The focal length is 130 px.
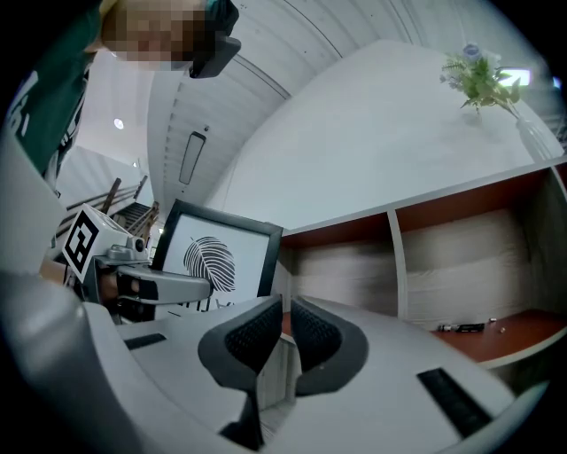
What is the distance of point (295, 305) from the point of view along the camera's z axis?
97 millimetres

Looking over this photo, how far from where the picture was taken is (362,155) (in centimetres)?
35.7

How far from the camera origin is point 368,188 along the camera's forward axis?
12.67 inches

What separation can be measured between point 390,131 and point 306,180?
340 millimetres

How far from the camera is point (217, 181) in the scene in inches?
95.46

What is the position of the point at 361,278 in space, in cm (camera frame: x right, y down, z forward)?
(17.5, 11.9, 27.1)

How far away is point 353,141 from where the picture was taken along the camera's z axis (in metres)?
0.397

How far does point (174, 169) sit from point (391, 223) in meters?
3.369

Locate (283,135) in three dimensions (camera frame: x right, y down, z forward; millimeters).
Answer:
(-10, -638, 826)

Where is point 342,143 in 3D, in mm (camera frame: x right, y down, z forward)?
(213, -312, 430)

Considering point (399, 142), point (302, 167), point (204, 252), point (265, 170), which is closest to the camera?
point (204, 252)

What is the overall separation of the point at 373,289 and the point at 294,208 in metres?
0.376

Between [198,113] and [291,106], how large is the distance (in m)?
1.341

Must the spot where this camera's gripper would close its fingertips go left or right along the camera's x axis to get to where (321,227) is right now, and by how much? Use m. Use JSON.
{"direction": "right", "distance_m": 0.074}

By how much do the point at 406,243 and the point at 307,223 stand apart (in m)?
0.289

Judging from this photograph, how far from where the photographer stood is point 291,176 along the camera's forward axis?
1.980 feet

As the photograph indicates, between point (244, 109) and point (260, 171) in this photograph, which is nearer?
point (260, 171)

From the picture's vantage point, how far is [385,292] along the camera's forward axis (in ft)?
0.734

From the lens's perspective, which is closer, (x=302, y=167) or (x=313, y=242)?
(x=313, y=242)

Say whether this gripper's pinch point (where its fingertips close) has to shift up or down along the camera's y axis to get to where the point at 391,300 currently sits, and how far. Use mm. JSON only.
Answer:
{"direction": "down", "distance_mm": 96}

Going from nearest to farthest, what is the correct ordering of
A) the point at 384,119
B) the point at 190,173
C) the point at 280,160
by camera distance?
the point at 384,119, the point at 280,160, the point at 190,173

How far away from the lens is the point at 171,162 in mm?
2001

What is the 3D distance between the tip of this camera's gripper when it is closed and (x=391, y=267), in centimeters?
26.3

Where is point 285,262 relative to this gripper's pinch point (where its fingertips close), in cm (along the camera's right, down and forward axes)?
(0.8, 5.8, 30.6)

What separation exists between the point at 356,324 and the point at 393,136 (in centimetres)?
49.1

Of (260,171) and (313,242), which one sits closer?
(313,242)

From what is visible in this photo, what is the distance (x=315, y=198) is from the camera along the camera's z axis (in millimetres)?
454
